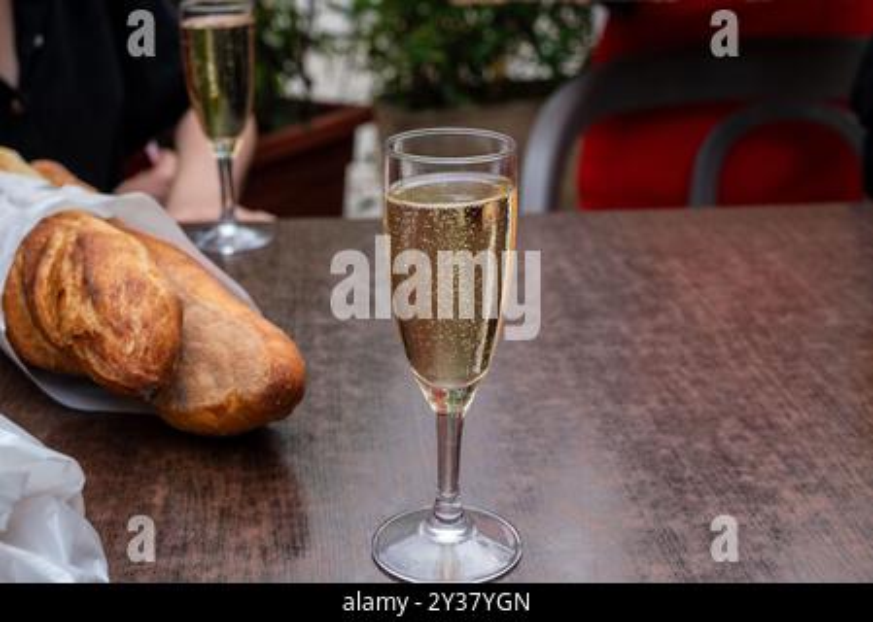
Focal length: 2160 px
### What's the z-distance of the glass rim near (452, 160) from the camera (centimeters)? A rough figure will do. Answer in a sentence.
The range from the camera to the glass rim near (452, 160) is 91 centimetres.

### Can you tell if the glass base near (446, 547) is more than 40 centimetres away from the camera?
Yes.

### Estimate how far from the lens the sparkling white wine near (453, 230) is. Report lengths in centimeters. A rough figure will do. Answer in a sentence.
The z-distance from the camera to the sparkling white wine near (453, 230) is 90 centimetres.

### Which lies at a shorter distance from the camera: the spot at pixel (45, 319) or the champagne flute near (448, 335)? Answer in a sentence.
Weighing the spot at pixel (45, 319) against the champagne flute near (448, 335) for camera distance, the nearer is the champagne flute near (448, 335).

